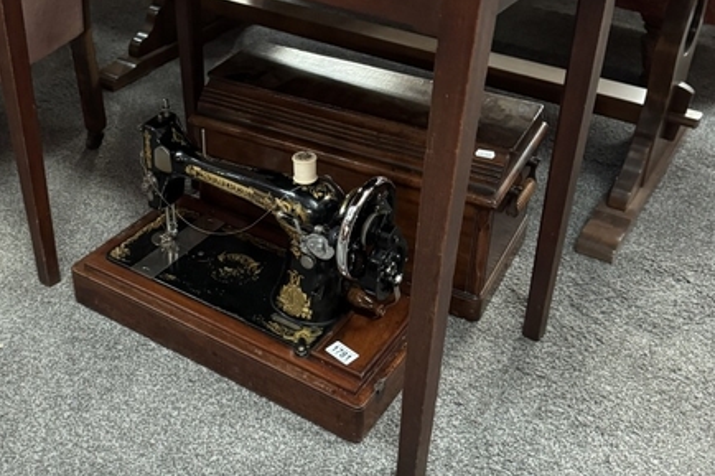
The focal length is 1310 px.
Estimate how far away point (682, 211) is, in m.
2.388
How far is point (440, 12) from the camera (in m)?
1.399
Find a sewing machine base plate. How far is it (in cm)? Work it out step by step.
Location: (257, 350)
Edge pixels: (73, 274), (396, 396)
Size in the image = sqrt((396 - 73)**2 + (396 - 274)**2) = 345 px
Physical size ~ 49.2 cm
Distance from the camera = focal length * physical size / size in the image = 1310 * 49.2 / 345 = 186.8 cm
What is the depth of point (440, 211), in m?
1.493
